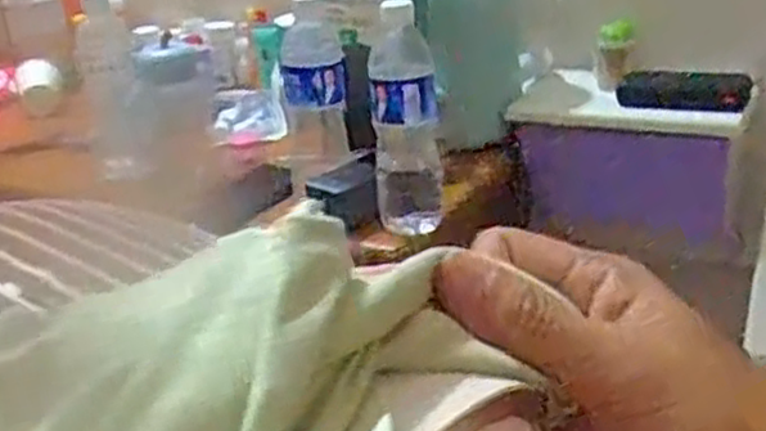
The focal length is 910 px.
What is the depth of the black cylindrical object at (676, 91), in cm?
102.8
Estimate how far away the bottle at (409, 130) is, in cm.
88.8
